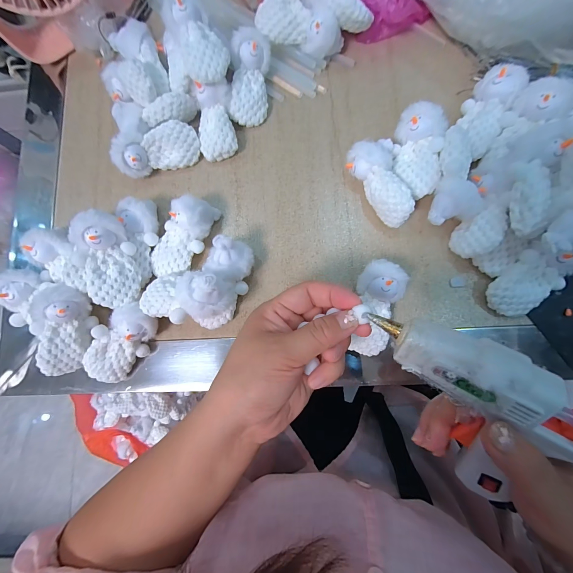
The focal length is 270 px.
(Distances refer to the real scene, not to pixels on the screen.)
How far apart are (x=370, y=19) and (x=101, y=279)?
0.353 metres

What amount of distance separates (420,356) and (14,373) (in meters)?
0.385

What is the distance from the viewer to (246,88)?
0.284 meters

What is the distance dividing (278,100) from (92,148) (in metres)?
0.219

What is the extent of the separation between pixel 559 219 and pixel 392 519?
239 mm

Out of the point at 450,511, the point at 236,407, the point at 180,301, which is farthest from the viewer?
the point at 450,511

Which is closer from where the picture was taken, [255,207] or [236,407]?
[236,407]

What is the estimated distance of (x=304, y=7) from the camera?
27.7 cm

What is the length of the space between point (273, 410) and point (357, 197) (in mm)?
217

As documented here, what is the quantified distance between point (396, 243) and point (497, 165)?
101 mm

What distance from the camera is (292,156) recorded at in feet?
0.965

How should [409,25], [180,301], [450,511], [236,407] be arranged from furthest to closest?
[409,25] > [450,511] > [180,301] > [236,407]

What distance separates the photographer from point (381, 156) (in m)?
0.251

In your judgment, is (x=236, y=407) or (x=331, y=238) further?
(x=331, y=238)

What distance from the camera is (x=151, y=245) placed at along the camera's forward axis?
10.81 inches

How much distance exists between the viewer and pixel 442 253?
26.7 cm

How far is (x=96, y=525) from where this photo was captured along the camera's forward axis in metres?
0.194

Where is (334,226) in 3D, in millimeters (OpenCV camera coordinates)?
(49, -62, 280)

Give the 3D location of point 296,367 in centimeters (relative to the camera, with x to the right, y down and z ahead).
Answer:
(0.6, 4.9, 16.5)

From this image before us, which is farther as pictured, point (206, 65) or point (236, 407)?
point (206, 65)

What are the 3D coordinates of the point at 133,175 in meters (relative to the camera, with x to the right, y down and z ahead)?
(-0.161, -0.117, 0.288)

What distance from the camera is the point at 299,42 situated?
0.947 feet

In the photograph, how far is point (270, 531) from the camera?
185 millimetres
